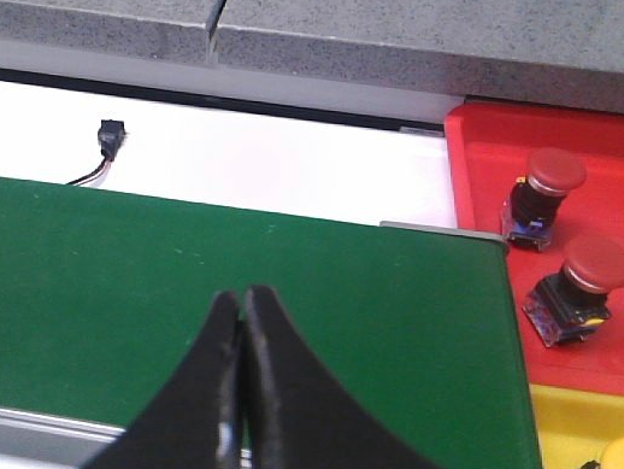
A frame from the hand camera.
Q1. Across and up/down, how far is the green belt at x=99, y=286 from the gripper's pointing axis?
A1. left 8.5 cm, then down 11.1 cm

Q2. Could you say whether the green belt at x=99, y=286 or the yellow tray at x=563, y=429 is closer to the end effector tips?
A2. green belt

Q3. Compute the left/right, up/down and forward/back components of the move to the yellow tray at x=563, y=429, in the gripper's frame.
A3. right 18.9 cm, then down 19.6 cm, then forward 18.3 cm

